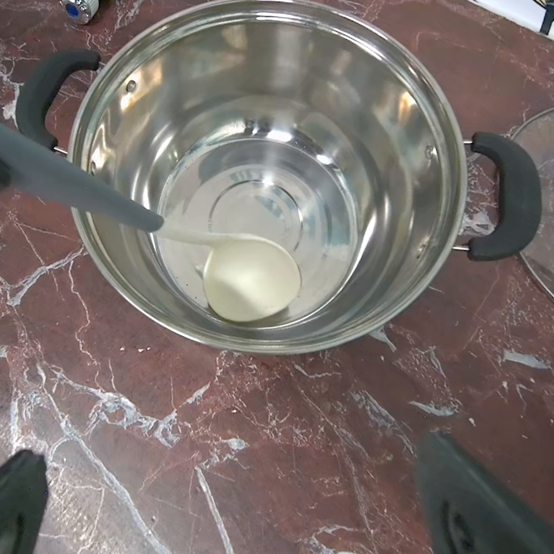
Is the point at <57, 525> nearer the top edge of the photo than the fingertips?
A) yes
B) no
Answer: B) no
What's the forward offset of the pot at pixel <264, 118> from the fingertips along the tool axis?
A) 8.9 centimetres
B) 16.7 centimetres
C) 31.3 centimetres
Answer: C) 31.3 centimetres
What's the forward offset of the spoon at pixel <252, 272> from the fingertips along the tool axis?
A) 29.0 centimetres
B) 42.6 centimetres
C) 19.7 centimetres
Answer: C) 19.7 centimetres
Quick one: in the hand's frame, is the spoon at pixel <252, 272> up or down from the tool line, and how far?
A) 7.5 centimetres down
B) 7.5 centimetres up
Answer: A) 7.5 centimetres down
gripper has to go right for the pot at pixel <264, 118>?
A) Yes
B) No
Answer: A) Yes
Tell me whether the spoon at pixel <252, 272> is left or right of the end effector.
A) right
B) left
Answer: A) right
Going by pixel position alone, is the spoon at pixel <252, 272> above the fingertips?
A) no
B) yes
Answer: B) yes
